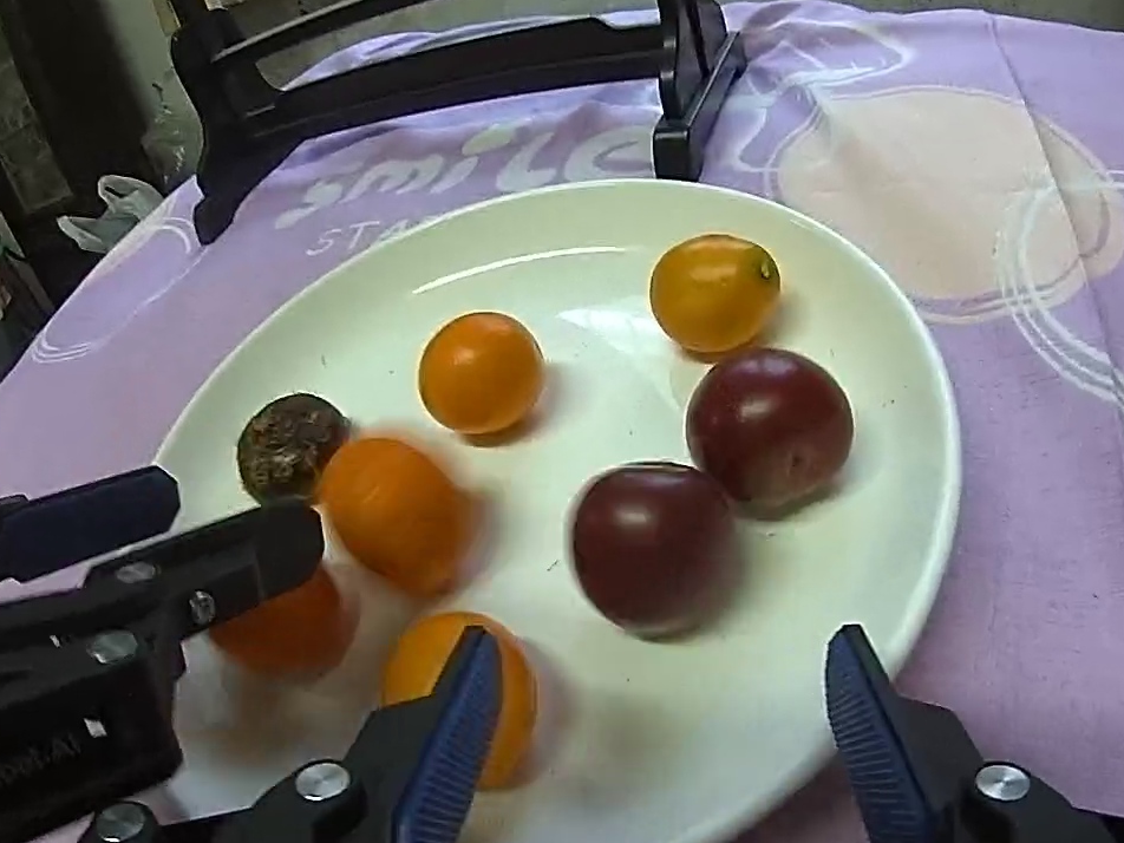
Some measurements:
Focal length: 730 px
A bar sliding in from the left side of the image would reach which one last, the blurred dark red plum or the blurred mandarin at pixel <393, 513>?
Options: the blurred mandarin | the blurred dark red plum
Answer: the blurred dark red plum
Suppose the blurred mandarin at pixel <393, 513> is moved to where the blurred dark red plum now sits. Which way does it go in the image, right or left?
Options: right | left
Answer: right
